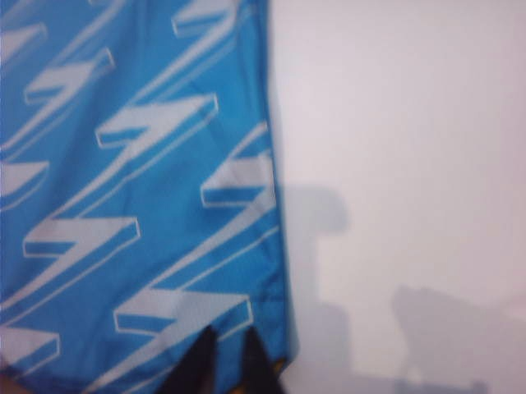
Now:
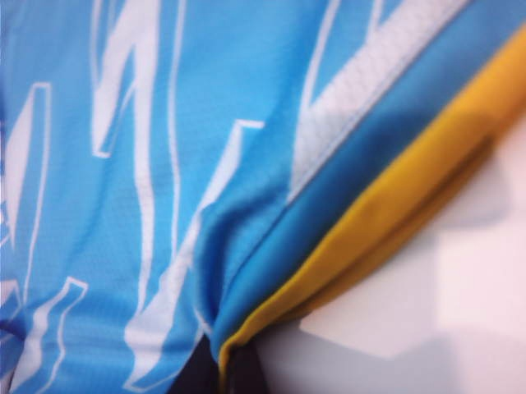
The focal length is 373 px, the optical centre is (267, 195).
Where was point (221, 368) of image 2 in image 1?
on the gripper
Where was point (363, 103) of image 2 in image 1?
out of view
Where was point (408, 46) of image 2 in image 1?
out of view
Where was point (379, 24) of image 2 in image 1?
out of view
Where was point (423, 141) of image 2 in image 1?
out of view
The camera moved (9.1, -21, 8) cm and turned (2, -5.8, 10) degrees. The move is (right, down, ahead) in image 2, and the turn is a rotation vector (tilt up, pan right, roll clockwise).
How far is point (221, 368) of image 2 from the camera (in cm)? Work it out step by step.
Same point in image 1: it moves with the camera, so can't triangulate
Depth by eye ≈ 8.9 cm
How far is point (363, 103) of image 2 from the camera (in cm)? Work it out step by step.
Same point in image 1: out of view, so can't triangulate
Depth by eye ≈ 9.1 cm
